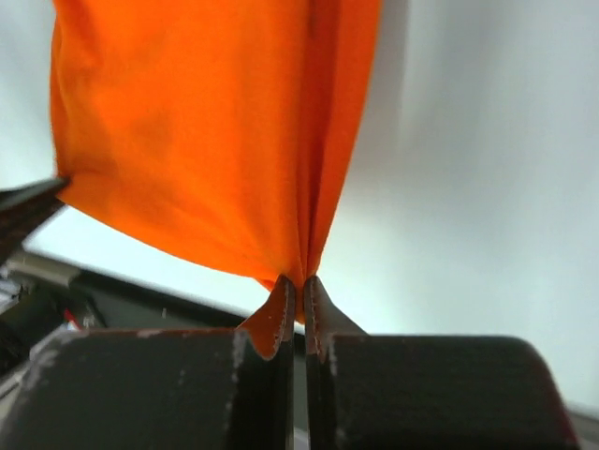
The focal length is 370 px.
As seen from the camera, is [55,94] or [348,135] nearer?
[348,135]

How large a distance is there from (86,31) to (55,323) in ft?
1.355

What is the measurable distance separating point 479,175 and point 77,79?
0.258 meters

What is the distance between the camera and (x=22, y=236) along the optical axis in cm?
20.1

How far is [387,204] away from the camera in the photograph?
0.194 m

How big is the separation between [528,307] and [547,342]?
0.027 m

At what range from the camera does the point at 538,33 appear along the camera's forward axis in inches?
4.93

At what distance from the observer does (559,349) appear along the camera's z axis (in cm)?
19.6

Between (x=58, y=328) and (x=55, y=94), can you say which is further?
(x=58, y=328)

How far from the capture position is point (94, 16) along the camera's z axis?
0.213m

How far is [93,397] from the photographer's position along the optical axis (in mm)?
33

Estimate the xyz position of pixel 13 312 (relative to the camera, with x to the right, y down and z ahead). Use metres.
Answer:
(-0.371, 0.105, 0.444)

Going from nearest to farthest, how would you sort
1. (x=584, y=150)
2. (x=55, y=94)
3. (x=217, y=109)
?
(x=584, y=150)
(x=217, y=109)
(x=55, y=94)

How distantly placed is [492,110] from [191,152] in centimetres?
15.9

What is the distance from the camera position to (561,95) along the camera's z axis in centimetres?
13.3

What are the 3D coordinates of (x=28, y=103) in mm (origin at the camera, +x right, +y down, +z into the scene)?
(-243, -111, 306)

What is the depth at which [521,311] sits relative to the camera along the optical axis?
19.4 centimetres

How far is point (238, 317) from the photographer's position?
33.8cm

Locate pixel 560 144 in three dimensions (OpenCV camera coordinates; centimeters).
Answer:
(10.3, -3.4, 14.2)

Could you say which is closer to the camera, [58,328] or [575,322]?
[575,322]

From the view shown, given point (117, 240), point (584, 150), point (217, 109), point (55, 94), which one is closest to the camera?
point (584, 150)

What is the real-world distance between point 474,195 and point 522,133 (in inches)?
1.37

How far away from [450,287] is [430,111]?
10.3 cm
